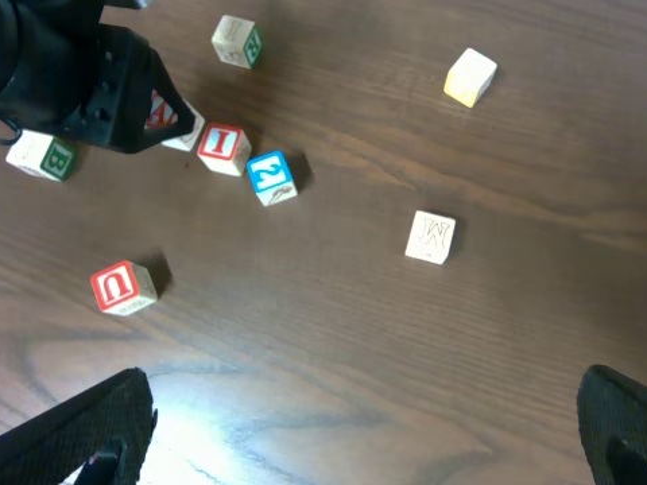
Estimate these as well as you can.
An arrow in the image starts at the pale block seen at x=430, y=241 and ends at the red-printed block seen at x=124, y=290. Ignoring vertical movement, which way does it point, right or left? left
Looking from the camera, where would a wedge on the pale block seen at x=430, y=241 stop it from drifting sideways into the red-printed block seen at x=124, y=290, left or right? left
